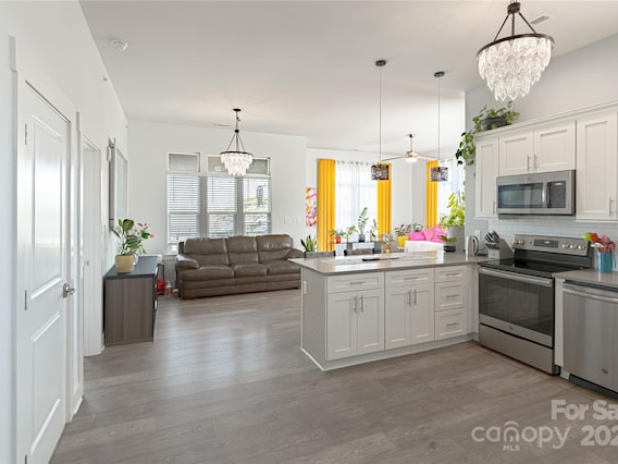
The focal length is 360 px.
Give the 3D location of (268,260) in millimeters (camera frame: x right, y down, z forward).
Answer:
(-788, 558, 7070)

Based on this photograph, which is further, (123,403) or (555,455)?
(123,403)

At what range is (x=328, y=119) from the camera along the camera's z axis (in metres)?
6.51

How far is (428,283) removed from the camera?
3.70 meters

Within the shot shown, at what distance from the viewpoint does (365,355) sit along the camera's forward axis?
348 centimetres

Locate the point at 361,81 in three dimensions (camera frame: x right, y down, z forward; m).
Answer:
(0.66, -1.90, 4.57)

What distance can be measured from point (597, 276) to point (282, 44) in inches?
137

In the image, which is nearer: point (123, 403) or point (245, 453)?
point (245, 453)

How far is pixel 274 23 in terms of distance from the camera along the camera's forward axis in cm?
317

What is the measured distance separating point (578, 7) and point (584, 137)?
1.04m

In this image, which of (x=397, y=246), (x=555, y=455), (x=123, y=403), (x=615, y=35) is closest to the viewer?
(x=555, y=455)

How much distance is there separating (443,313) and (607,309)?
141 cm

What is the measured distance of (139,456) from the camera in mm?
2145

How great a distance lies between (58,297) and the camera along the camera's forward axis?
7.46 feet

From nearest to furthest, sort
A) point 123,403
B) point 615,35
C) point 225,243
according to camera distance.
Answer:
point 123,403 → point 615,35 → point 225,243

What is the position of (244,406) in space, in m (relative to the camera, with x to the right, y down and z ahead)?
(-0.48, 1.29, 2.70)

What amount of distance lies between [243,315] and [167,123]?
4.13 meters

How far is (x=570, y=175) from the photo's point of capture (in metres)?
3.24

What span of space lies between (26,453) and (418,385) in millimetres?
2580

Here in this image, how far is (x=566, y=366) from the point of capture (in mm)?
3010

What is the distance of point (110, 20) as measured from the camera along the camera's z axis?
3.16 m

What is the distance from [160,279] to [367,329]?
450 centimetres
